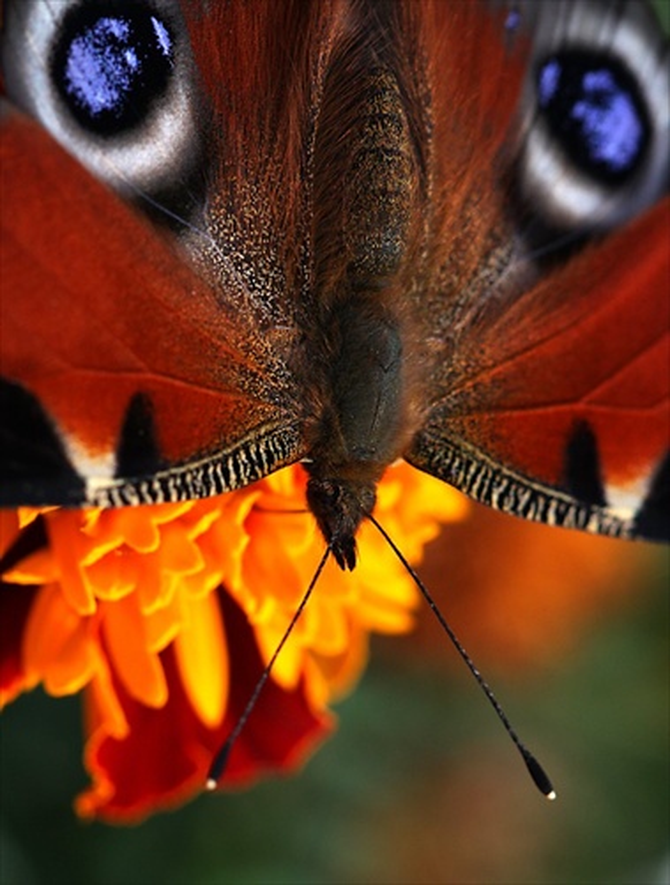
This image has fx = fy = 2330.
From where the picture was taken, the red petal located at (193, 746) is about 9.8 cm away.
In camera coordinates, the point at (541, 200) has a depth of 8.9 cm.
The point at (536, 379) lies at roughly 8.8 cm from the camera.
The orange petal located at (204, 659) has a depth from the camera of 9.5 cm.
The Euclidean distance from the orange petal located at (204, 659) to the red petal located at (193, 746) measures 0.5 cm.
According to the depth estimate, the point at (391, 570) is 9.7 cm from the camera.
